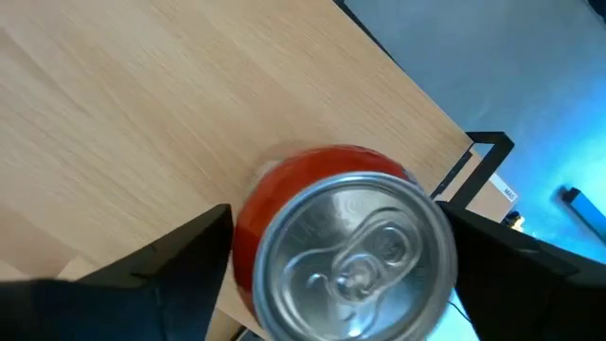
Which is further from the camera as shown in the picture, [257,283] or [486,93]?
[486,93]

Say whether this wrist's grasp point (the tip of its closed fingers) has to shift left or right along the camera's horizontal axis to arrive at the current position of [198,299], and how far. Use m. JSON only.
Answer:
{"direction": "left", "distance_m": 0.038}

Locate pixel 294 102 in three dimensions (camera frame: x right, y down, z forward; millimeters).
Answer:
(-6, -43, 193)

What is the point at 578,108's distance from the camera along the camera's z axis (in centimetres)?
137.9

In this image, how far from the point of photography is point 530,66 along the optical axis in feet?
4.315

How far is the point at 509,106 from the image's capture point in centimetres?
131.9

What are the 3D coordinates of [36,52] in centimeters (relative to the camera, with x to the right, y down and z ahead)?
(-14.7, -6.5, 16.8)

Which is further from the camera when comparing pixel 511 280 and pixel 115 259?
pixel 115 259

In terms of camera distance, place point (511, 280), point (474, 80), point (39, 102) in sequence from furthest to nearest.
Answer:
point (474, 80) > point (39, 102) > point (511, 280)

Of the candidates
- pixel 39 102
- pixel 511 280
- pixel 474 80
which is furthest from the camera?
pixel 474 80

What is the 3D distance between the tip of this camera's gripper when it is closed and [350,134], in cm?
10.4

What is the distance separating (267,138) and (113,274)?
13.9 cm

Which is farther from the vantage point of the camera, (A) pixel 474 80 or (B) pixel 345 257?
(A) pixel 474 80

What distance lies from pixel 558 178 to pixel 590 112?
33.1 centimetres

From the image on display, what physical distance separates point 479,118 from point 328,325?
1.449 meters

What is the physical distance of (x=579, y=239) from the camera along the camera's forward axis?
147.3 cm

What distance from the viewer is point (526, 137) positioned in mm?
1351

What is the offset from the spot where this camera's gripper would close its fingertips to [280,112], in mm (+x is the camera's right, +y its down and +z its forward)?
(-24, -55, 84)

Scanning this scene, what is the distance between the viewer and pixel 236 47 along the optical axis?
184mm

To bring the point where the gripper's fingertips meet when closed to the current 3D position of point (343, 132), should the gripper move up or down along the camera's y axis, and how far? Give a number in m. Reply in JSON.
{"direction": "up", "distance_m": 0.044}

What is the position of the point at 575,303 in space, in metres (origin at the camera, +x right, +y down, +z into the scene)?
(0.050, 0.024, 0.056)

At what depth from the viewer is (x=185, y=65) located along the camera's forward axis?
0.181 meters

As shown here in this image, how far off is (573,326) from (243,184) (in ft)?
0.538

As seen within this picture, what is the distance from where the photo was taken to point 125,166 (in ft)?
0.596

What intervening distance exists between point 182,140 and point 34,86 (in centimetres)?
8.3

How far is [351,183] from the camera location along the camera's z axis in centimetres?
7.9

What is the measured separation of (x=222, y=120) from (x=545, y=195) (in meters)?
1.695
